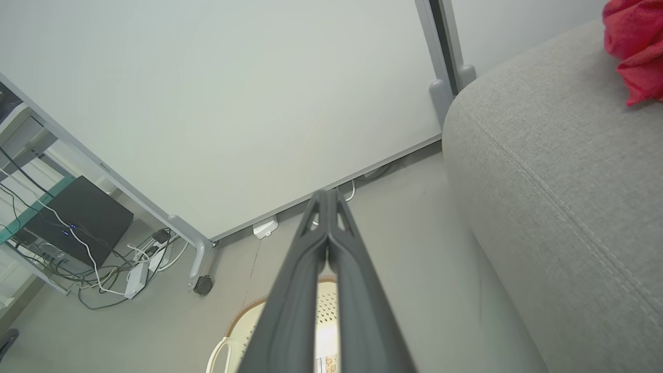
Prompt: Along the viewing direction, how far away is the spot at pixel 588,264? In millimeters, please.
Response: 176 millimeters.

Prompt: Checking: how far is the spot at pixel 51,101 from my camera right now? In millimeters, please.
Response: 632 millimeters.

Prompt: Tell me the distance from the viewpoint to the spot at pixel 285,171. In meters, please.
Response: 0.806 meters.

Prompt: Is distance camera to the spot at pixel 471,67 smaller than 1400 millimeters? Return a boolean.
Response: True

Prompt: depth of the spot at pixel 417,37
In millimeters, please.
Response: 593 millimeters.

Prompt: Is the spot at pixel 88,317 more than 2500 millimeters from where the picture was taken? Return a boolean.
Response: False

